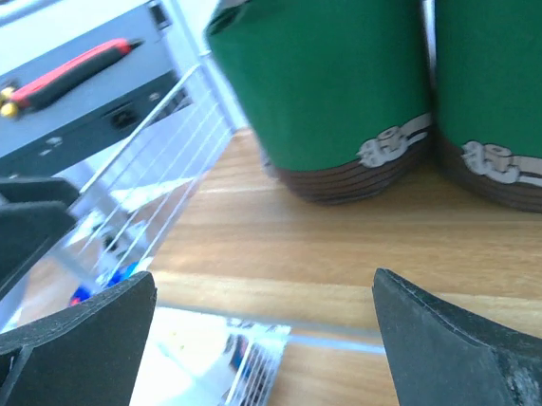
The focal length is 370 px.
the green roll at column 327, row 75 side-to-side offset: right by 2.8 cm
